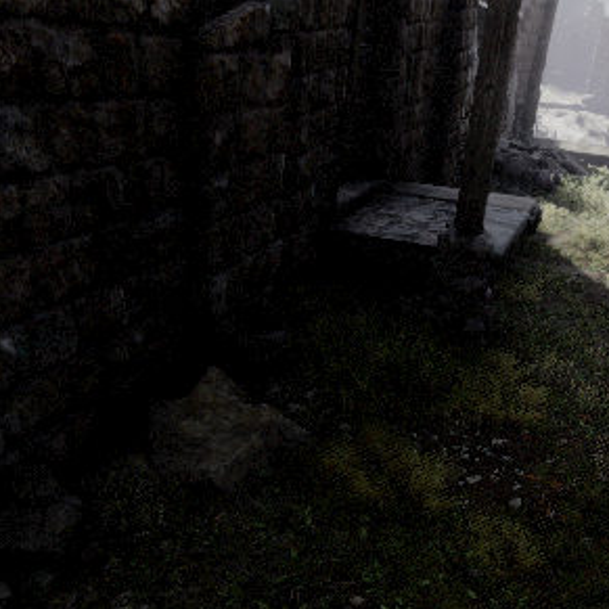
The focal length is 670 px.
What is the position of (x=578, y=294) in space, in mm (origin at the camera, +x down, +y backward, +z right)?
(-93, -9116, 3776)

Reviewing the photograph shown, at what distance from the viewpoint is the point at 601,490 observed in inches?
202

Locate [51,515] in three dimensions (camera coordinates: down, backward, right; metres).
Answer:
(1.39, -4.26, -1.63)

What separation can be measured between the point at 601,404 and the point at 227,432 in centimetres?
369

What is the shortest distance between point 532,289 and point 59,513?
6.80m

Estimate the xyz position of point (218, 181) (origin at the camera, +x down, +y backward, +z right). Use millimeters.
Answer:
(-968, -5684, -691)

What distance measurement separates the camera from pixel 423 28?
38.0 ft

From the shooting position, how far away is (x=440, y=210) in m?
10.6

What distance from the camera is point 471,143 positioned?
6.87 m

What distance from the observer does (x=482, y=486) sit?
514 centimetres

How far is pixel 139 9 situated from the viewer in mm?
4819

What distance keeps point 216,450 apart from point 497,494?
7.30 feet

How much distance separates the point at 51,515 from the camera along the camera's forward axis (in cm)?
426

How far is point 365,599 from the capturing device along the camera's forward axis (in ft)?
13.1

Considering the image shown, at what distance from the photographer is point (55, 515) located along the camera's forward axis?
426 centimetres

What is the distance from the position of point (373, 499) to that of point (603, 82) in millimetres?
54967
